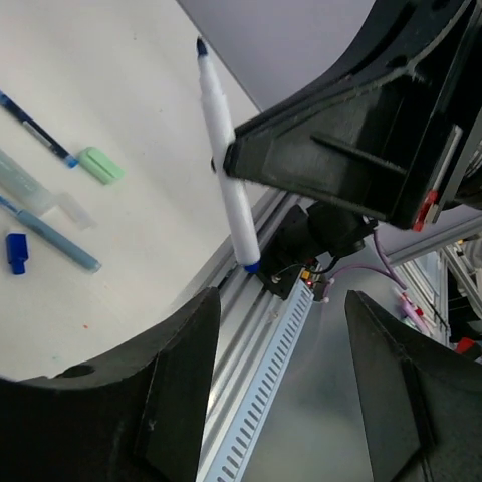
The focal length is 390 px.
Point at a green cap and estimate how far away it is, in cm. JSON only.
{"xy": [93, 160], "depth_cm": 40.5}
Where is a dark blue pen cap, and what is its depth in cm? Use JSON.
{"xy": [15, 241], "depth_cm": 31.9}
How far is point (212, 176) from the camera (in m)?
0.566
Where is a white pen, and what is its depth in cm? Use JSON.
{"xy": [214, 99], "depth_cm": 12.9}
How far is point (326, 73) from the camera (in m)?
0.173
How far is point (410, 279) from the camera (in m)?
0.992
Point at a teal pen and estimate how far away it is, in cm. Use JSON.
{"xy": [26, 218], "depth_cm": 33.5}
